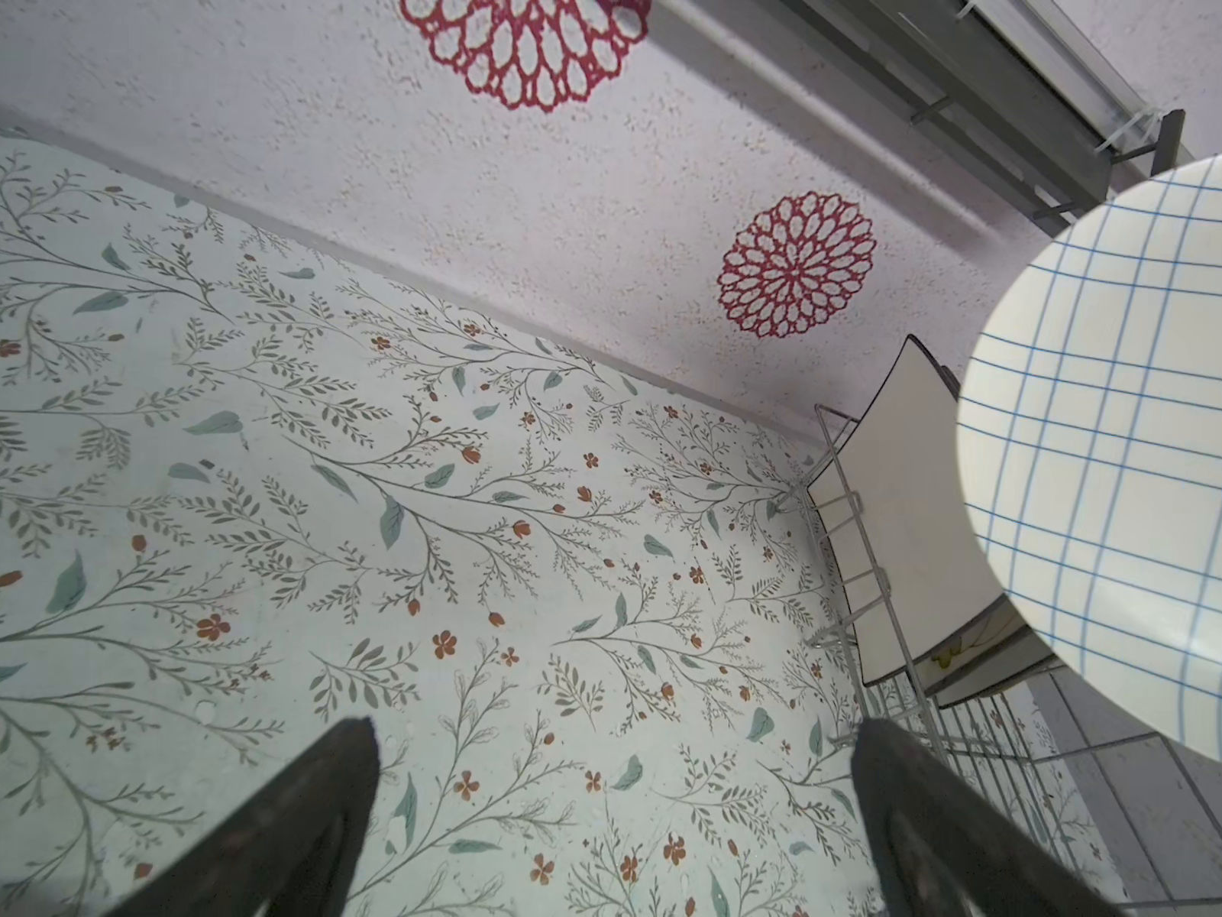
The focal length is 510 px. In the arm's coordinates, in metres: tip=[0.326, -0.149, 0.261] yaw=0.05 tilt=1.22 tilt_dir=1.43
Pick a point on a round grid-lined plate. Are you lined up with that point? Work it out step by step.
Round grid-lined plate: pixel (1175, 399)
Where the gripper would land if lowered vertically: (381, 866)
Offset right in the picture ≈ 0.248 m
Offset up in the picture ≈ 0.141 m
Picture right, in the arm's axes = (cos(yaw), sin(yaw)) = (cos(0.05), sin(0.05)) = (0.999, 0.050)
Picture up, in the arm's axes = (-sin(yaw), cos(yaw)) = (-0.050, 0.999)
Move = offset right · picture right + offset up · picture up = 0.248 · (0.999, 0.050) + 0.141 · (-0.050, 0.999) = (0.241, 0.153) m
Target = tip + move = (0.326, -0.149) + (0.241, 0.153) = (0.567, 0.004) m
Distance to move = √(0.241² + 0.153²) = 0.285 m
Lined up (within 0.02 m)? 0.285 ≥ 0.02, so no
